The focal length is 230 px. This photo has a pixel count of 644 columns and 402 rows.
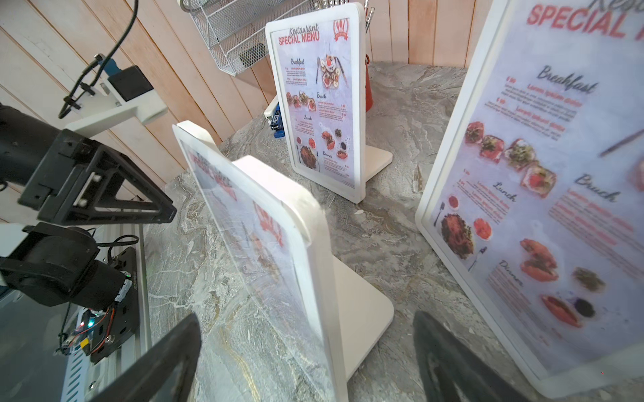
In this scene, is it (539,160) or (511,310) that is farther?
(511,310)

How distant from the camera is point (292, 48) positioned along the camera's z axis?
0.29 meters

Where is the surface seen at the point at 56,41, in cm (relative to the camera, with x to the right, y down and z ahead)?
(-51.3, -29.9, 45.5)

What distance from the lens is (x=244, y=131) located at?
647mm

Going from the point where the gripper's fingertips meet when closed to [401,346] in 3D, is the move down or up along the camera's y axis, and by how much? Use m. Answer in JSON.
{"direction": "down", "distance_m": 0.081}

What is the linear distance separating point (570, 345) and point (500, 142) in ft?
0.42

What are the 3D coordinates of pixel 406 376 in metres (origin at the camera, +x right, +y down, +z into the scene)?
(0.087, 0.148, 0.199)

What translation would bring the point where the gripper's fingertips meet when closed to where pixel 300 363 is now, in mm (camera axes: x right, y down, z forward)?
(-9, 106, 133)

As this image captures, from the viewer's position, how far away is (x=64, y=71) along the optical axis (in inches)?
18.85

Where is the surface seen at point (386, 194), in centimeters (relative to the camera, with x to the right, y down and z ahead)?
(11.5, -0.6, 33.3)

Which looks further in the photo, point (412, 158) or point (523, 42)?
point (412, 158)

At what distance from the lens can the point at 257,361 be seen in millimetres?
253

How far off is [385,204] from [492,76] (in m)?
0.19

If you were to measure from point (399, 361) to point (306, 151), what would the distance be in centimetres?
28.8

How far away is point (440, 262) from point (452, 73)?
39.3 cm

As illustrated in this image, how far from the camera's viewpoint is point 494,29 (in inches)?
5.77

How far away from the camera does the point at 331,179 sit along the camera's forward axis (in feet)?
1.18

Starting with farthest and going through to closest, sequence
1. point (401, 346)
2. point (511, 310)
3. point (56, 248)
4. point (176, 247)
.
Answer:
point (176, 247)
point (56, 248)
point (401, 346)
point (511, 310)

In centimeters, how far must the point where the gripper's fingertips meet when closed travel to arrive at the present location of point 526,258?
16.2

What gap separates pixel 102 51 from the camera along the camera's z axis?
1.628 ft

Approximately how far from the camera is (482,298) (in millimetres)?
202

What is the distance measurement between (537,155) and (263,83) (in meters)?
0.70

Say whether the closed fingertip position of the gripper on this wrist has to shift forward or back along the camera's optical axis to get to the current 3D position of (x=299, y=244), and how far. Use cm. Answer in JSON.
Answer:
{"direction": "back", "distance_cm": 2.0}

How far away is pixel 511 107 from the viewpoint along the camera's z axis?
5.75 inches

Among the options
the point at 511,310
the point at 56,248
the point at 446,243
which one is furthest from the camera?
the point at 56,248

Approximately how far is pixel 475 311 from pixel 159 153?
28.90 inches
